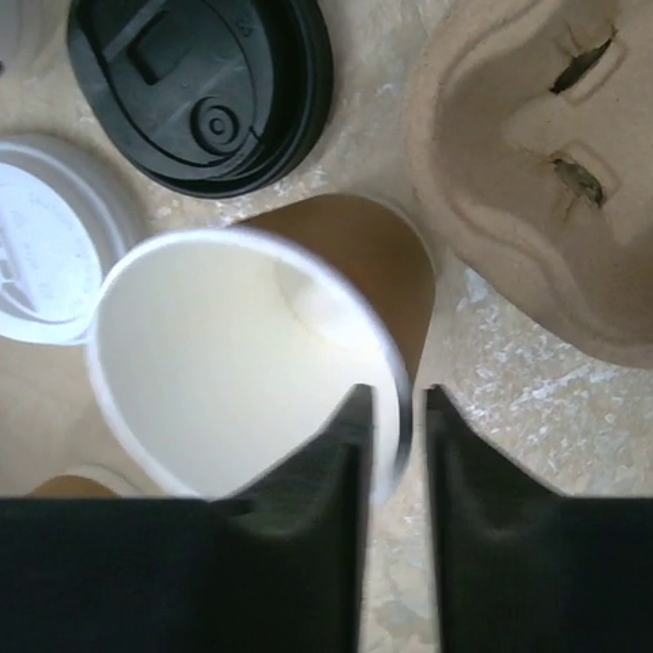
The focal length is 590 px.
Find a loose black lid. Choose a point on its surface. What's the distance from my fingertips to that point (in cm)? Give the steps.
Where the fingertips would meet: pixel (399, 396), depth ≈ 15.0 cm
Loose black lid: pixel (202, 85), depth ≈ 18.8 cm
Forward = object depth - fingertip depth = 18.8 - 15.0 = 3.8 cm
Right of the fingertips ≈ -6.3 cm
Down from the fingertips ≈ -9.5 cm
Total distance = sqrt(forward^2 + right^2 + down^2) = sqrt(3.8^2 + (-6.3)^2 + (-9.5)^2) = 12.0 cm
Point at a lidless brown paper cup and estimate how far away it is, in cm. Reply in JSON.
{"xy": [226, 354], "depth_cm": 19.2}
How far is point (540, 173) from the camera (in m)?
0.17
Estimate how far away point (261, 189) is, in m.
0.23
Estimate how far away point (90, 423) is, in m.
0.30
